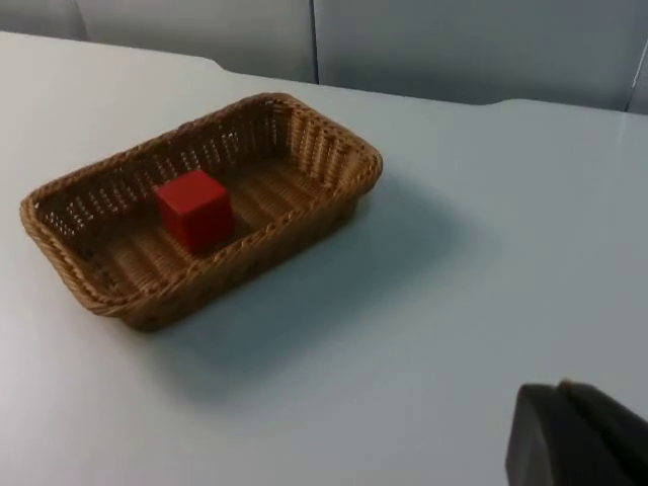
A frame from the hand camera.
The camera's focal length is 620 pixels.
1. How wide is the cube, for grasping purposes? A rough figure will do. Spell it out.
seven centimetres
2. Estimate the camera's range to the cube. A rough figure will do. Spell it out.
fifty-six centimetres
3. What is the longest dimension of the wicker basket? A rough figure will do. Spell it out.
twenty-nine centimetres
